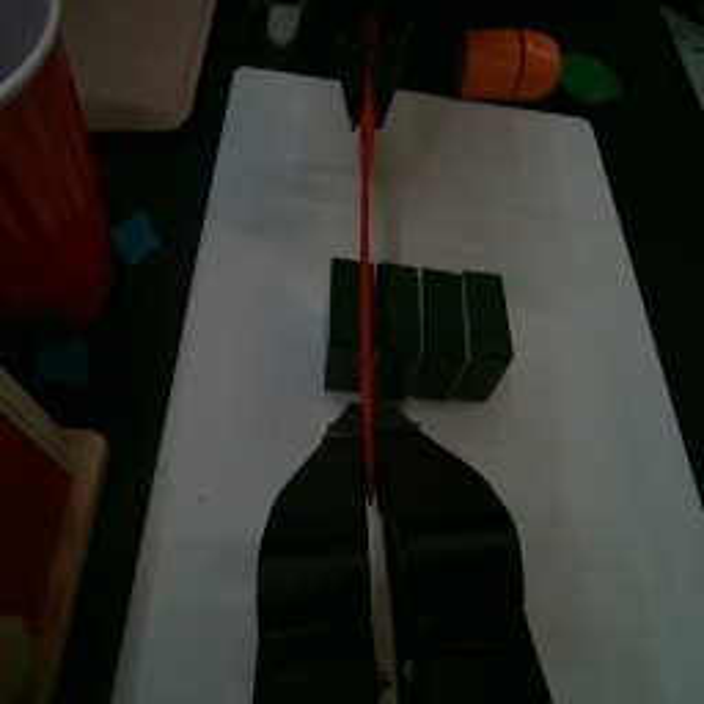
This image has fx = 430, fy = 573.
Input: Need the farther of the point at [12, 477] and the white cutting board at [276, 166] from the camera.
Output: The white cutting board at [276, 166].
Input: Camera distance of the point at [119, 254], in m?
Output: 0.222 m.
Input: Which is the more distant of the point at [191, 545] and the point at [218, 358]?
Output: The point at [218, 358].
Input: Is it more than 0.08 m from the camera to the point at [342, 314]?
Output: Yep.
Input: Checking: how far is the point at [108, 636] from my camera right now, in m?
Output: 0.160 m.
Input: The point at [669, 405] is how far from the camera, in m?
Output: 0.222 m.
